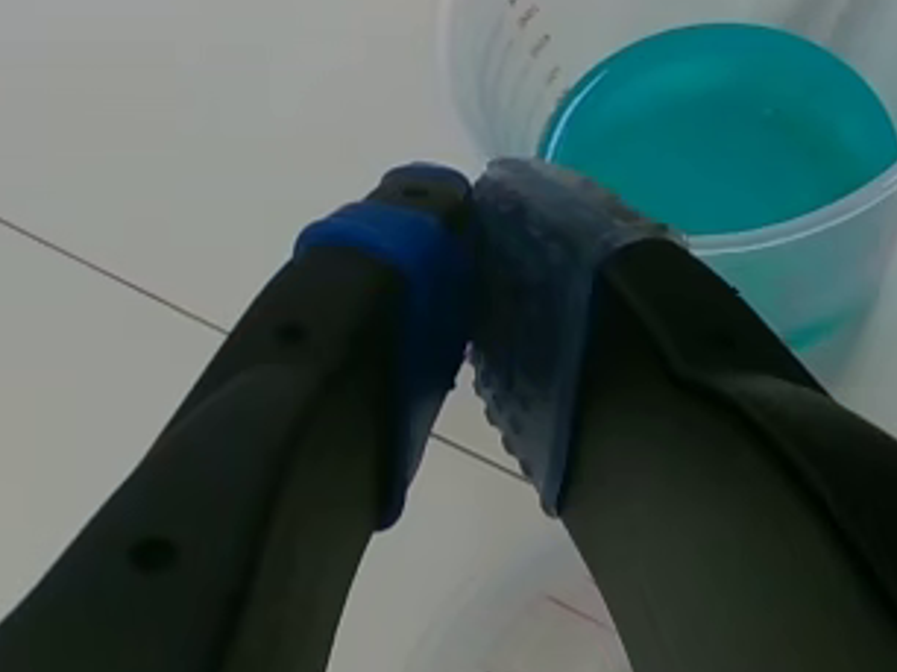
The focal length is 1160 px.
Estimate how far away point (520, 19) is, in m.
0.249
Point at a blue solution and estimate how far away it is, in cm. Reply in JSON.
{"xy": [725, 130], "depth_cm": 26.5}
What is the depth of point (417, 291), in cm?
11.1
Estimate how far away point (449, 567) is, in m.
0.259
